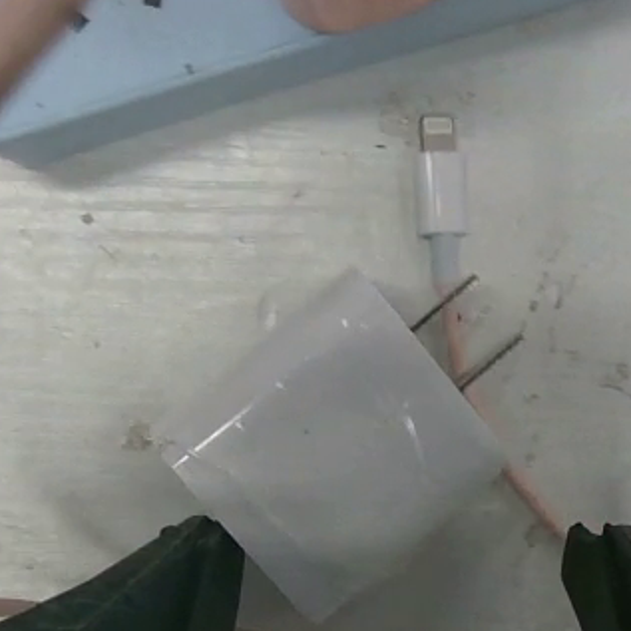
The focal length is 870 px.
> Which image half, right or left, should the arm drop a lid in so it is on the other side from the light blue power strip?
right
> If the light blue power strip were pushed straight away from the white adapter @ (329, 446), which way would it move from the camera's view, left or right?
left
